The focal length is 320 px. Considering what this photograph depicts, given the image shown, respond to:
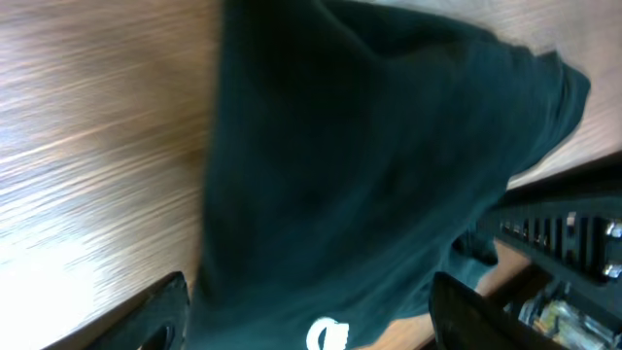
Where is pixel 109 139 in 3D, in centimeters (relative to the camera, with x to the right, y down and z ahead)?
(-6.8, -1.2, 10.4)

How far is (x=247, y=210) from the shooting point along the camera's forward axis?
13.5 centimetres

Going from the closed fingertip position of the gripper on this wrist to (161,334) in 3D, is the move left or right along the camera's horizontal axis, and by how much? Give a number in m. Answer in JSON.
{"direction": "left", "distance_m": 0.038}

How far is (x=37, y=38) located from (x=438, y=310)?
134 mm

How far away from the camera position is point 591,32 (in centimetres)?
21.5

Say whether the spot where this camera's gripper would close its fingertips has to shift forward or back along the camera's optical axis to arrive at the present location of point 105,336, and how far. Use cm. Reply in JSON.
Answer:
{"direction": "back", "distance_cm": 3.6}

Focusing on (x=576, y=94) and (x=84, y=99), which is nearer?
(x=84, y=99)

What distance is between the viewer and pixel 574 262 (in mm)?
159

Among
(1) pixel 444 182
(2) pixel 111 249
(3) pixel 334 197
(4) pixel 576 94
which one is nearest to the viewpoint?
(2) pixel 111 249

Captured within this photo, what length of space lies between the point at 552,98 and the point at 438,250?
0.443 feet

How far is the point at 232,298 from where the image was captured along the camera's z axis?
147 mm

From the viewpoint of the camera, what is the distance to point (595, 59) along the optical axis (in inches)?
9.25

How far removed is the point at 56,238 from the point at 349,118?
11.9 cm

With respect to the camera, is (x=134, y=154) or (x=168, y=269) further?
(x=168, y=269)

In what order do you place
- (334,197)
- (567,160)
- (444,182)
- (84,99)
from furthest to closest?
(567,160) > (444,182) > (334,197) > (84,99)

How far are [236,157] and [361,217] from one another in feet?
0.235

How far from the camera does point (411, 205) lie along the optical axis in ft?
0.564

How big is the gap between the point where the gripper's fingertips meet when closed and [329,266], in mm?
67

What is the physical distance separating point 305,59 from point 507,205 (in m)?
0.141

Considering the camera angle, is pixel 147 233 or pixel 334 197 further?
pixel 334 197

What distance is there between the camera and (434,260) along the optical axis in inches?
7.85

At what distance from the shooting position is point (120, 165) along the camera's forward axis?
110 mm

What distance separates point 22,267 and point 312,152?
11.2 centimetres

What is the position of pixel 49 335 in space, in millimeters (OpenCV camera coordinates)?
(-104, 64, 124)

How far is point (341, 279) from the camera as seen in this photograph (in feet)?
0.551

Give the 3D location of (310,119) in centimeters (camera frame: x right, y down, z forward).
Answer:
(-0.1, -2.3, 12.9)

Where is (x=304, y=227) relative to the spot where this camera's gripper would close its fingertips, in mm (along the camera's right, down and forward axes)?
(-2, -10, 52)
